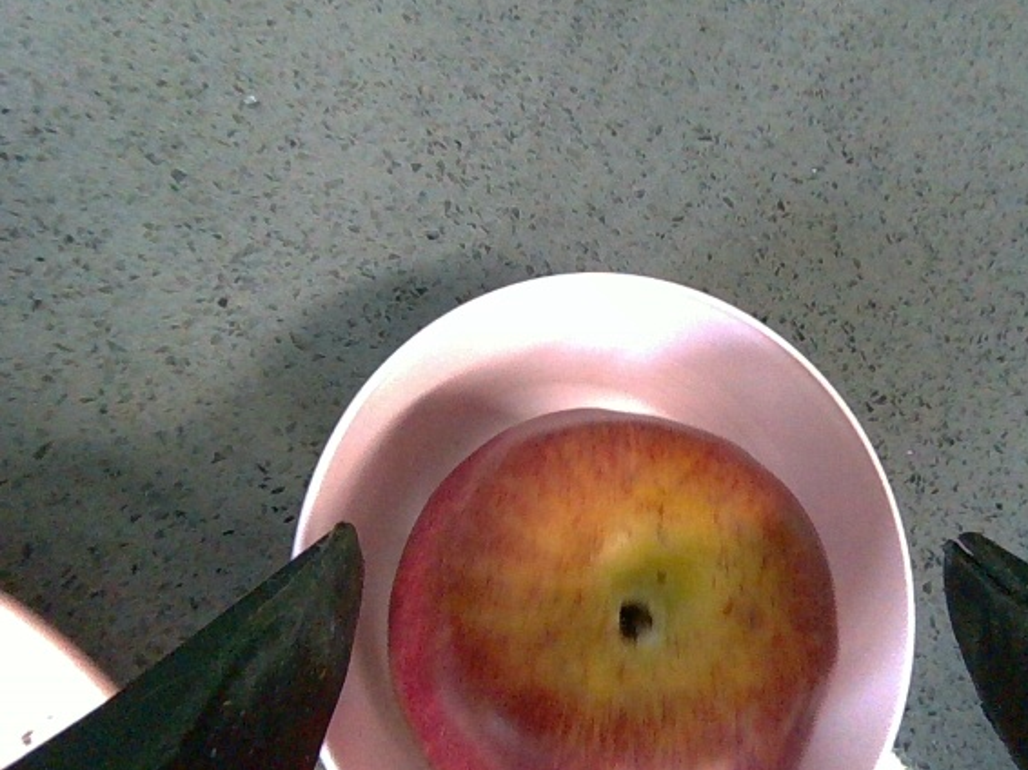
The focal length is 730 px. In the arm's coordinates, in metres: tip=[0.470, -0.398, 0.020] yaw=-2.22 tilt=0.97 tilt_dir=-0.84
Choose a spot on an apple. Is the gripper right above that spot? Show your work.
Apple: pixel (618, 667)
Where the gripper would land: (643, 555)
Error right in the image ≈ -0.004 m
Error up in the image ≈ -0.015 m
Image right, in the arm's axes = (cos(yaw), sin(yaw)) = (cos(-2.22), sin(-2.22)) = (-0.605, -0.797)
Image up, in the arm's axes = (-sin(yaw), cos(yaw)) = (0.797, -0.605)
Move = error right × image right + error up × image up = -0.004 × (-0.605, -0.797) + (-0.015) × (0.797, -0.605) = (-0.010, 0.012) m
Goal = tip + move = (0.470, -0.398) + (-0.010, 0.012) = (0.460, -0.386) m
Length of the move = √((-0.010)² + 0.012²) = 0.016 m
Lined up (within 0.02 m)? 0.016 < 0.02, so yes
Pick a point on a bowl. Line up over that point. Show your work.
Bowl: pixel (600, 311)
Where the gripper would land: (643, 555)
Error right in the image ≈ 0.001 m
Error up in the image ≈ 0.052 m
Image right, in the arm's axes = (cos(yaw), sin(yaw)) = (cos(-2.22), sin(-2.22)) = (-0.605, -0.797)
Image up, in the arm's axes = (-sin(yaw), cos(yaw)) = (0.797, -0.605)
Move = error right × image right + error up × image up = 0.001 × (-0.605, -0.797) + 0.052 × (0.797, -0.605) = (0.041, -0.032) m
Goal = tip + move = (0.470, -0.398) + (0.041, -0.032) = (0.511, -0.430) m
Length of the move = √(0.041² + (-0.032)²) = 0.052 m
Lined up already (within 0.02 m)? 0.052 ≥ 0.02, so no
